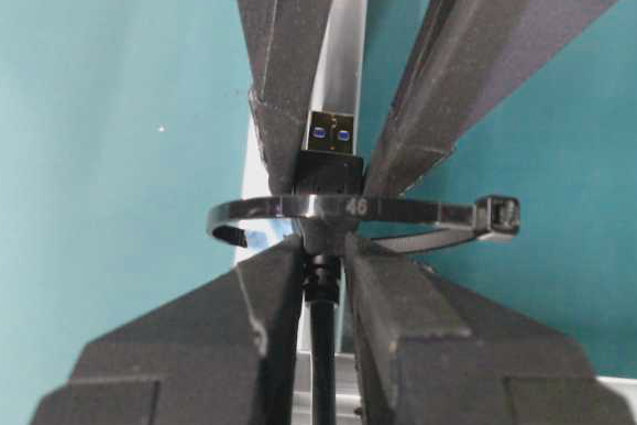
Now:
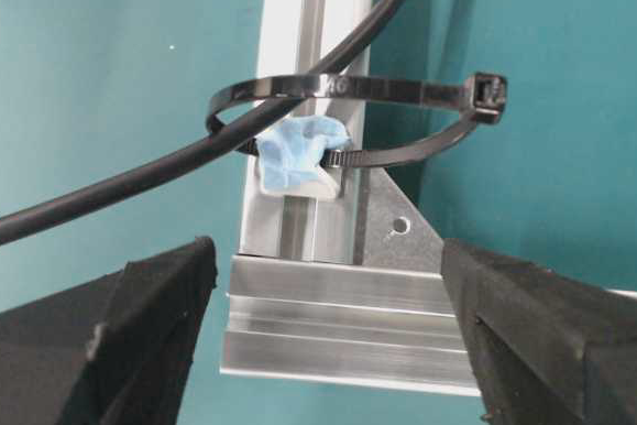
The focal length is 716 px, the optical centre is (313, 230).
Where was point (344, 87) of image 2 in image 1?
[365, 209]
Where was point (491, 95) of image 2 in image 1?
[507, 218]
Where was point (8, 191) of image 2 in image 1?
[10, 285]
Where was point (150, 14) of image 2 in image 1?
[152, 107]
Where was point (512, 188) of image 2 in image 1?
[511, 275]
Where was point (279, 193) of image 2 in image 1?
hidden
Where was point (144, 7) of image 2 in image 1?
[147, 99]
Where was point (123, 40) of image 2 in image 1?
[126, 132]
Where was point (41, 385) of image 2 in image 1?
on the gripper
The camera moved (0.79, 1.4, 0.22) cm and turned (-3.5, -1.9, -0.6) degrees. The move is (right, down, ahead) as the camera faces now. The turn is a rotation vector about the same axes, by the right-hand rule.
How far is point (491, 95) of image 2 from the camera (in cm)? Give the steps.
Same point in image 1: (507, 218)
Lens distortion: small
Without the rotation = (507, 218) rotated by (3.5, 1.9, 0.6) degrees = (534, 176)
Shift in y = 176 - 95 = 81 px
Pixels from centre = 176 - 230 = -54 px
Depth = (focal length * move down - pixels from centre * move ahead) / shift = (716 * 1.4 - (-54) * 0.22) / 81 = (1002.4 - (-11.88)) / 81 = 1014.28 / 81 = 12.5 cm
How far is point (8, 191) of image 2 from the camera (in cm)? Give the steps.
Same point in image 1: (10, 285)
Lens distortion: small
Without the rotation = (10, 285) rotated by (3.5, 1.9, 0.6) degrees = (38, 238)
Shift in y = 238 - 191 = 47 px
Pixels from centre = 238 - 230 = 8 px
Depth = (focal length * move down - pixels from centre * move ahead) / shift = (716 * 1.4 - 8 * 0.22) / 47 = (1002.4 - 1.76) / 47 = 1000.64 / 47 = 21.3 cm
